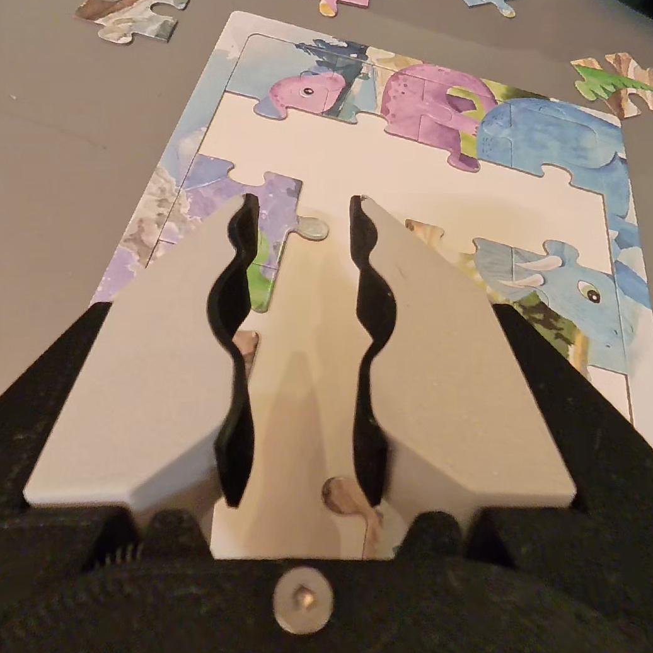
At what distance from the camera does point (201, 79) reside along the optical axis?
0.22 m

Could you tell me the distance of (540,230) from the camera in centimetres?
22.6

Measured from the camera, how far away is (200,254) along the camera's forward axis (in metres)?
0.11

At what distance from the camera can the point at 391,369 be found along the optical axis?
84 mm

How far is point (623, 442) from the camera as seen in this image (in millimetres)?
75

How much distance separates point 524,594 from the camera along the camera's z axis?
0.184 ft

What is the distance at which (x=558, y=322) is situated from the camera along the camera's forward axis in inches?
8.23

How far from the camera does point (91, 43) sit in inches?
8.62
